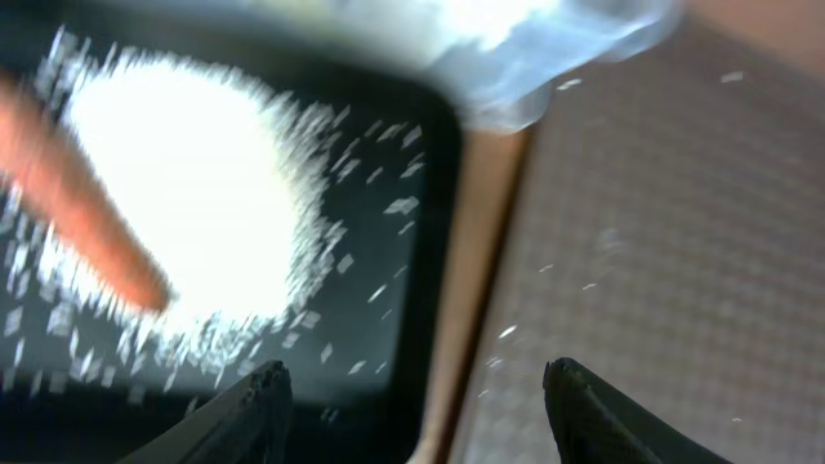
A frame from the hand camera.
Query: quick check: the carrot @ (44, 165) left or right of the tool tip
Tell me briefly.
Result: Relative to my fingers, the carrot @ (44, 165) is on my left.
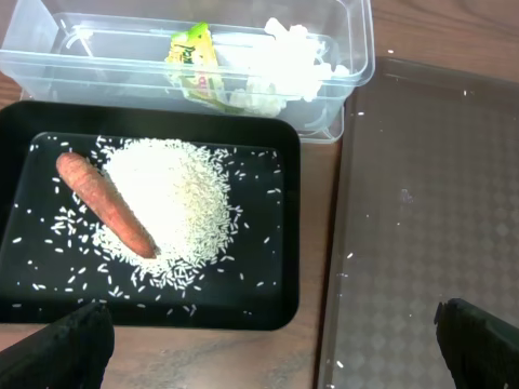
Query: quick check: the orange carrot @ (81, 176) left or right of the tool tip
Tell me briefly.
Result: Relative to my fingers, the orange carrot @ (81, 176) is on my left.
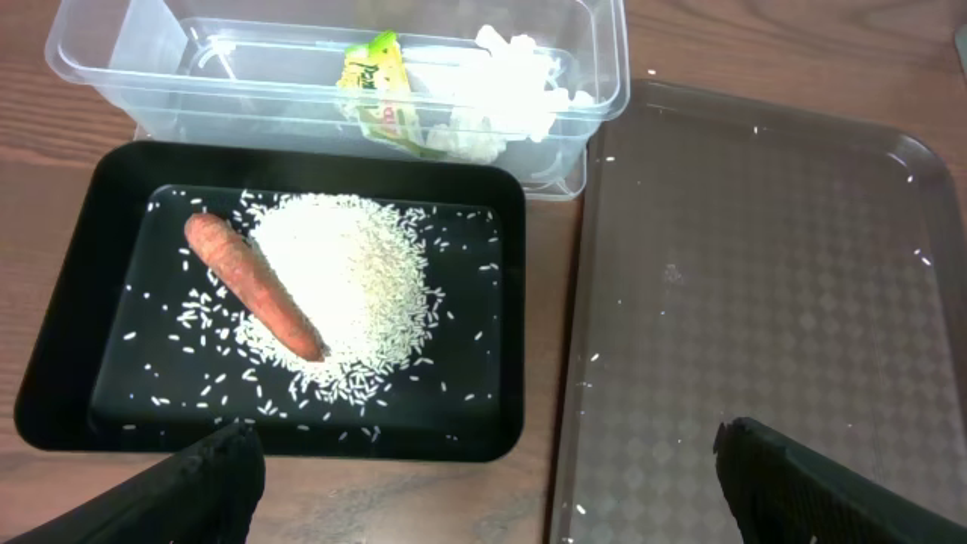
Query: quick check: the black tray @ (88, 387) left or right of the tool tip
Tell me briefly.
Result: Relative to my fingers, the black tray @ (88, 387) is on my left.
